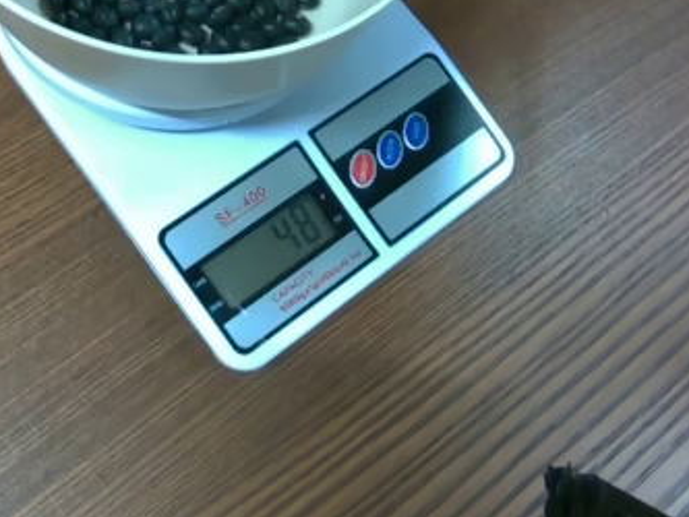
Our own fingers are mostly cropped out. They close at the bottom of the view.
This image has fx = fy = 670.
fingertip plane to the white scale at [274, 203] - 171 mm.
sideways alignment to the white scale at [274, 203] - Right: 11 mm.
